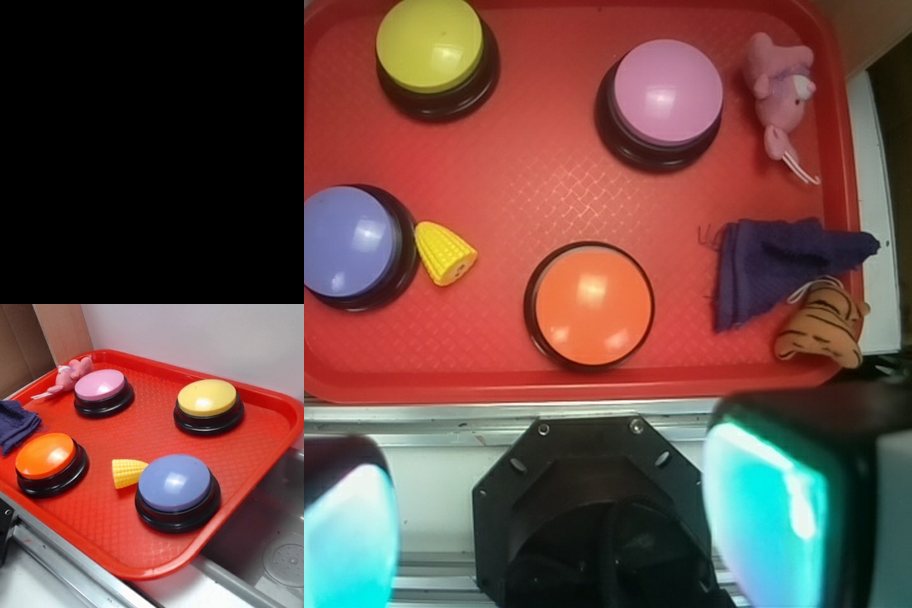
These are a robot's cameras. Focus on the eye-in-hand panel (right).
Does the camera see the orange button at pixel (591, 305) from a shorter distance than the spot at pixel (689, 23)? yes
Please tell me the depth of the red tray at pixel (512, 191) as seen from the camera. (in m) 0.287 meters
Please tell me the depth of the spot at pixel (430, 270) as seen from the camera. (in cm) 25.6 centimeters
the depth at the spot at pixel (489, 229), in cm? 28.3 centimeters
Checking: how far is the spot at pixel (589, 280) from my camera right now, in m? 0.255 meters
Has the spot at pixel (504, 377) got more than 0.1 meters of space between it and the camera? yes
